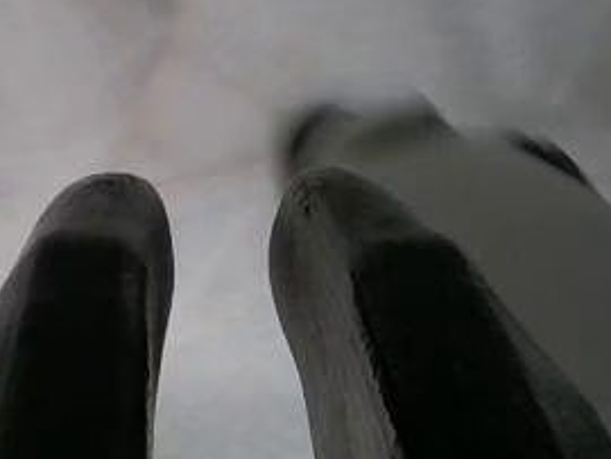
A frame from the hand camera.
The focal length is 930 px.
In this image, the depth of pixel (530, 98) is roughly 0.65 m.
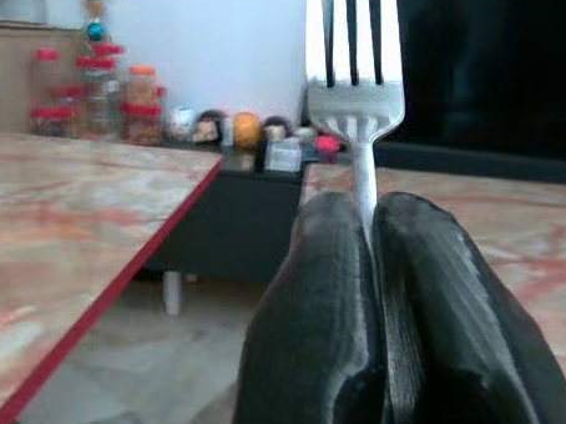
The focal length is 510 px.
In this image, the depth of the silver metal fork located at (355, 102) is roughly 0.12 m.
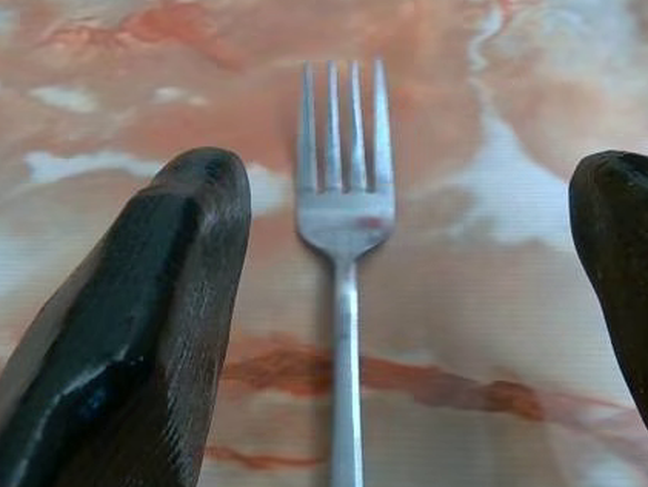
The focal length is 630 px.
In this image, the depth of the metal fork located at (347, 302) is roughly 0.13 m.
